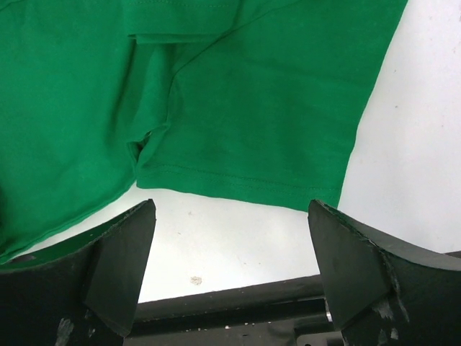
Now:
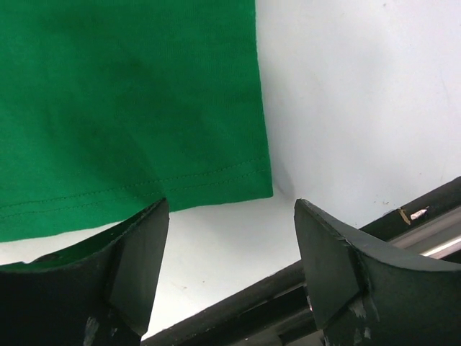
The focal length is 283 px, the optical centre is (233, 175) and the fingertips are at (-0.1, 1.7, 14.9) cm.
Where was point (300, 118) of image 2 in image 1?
[369, 173]
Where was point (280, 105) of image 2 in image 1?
[359, 162]
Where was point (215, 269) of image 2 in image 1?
[271, 257]
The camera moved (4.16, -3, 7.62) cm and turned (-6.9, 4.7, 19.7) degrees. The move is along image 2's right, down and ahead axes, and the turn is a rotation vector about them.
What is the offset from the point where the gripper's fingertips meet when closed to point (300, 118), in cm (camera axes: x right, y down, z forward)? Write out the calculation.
Same point in image 1: (369, 173)
Lens distortion: small
Corrected for the turn = (369, 173) rotated by (6.9, -4.7, -19.7) degrees = (330, 99)
Shift in x = 330 - 300 = 30 px
Pixels from centre = 330 - 233 = 97 px
Depth = (focal length × move right - pixels from centre × move ahead) / shift = (283 × 4.16 - 97 × 7.62) / 30 = (1177.28 - 739.14) / 30 = 438.14 / 30 = 14.6 cm
Right of the camera = (x - centre x) × depth / focal length = (300 - 233) × 14.6 / 283 = 3.5 cm
Down from the camera = (y - centre y) × depth / focal length = (118 - 175) × 14.6 / 283 = -2.9 cm
Offset = (right, down, depth) - fingertips = (3.5, -2.9, 14.6) - (-0.1, 1.7, 14.9) = (3.6, -4.6, -0.3) cm
Would closing now pinch that exact spot? no
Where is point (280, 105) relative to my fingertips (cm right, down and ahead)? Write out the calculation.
Same point in image 1: (359, 162)
Lens distortion: small
Corrected for the turn = (359, 162) rotated by (6.9, -4.7, -19.7) degrees = (318, 91)
Shift in x = 318 - 280 = 38 px
Pixels from centre = 318 - 233 = 85 px
Depth = (focal length × move right - pixels from centre × move ahead) / shift = (283 × 4.16 - 85 × 7.62) / 38 = (1177.28 - 647.7) / 38 = 529.58 / 38 = 13.9 cm
Right of the camera = (x - centre x) × depth / focal length = (280 - 233) × 13.9 / 283 = 2.3 cm
Down from the camera = (y - centre y) × depth / focal length = (105 - 175) × 13.9 / 283 = -3.4 cm
Offset = (right, down, depth) - fingertips = (2.3, -3.4, 13.9) - (-0.1, 1.7, 14.9) = (2.4, -5.1, -1.0) cm
Would closing now pinch that exact spot? no
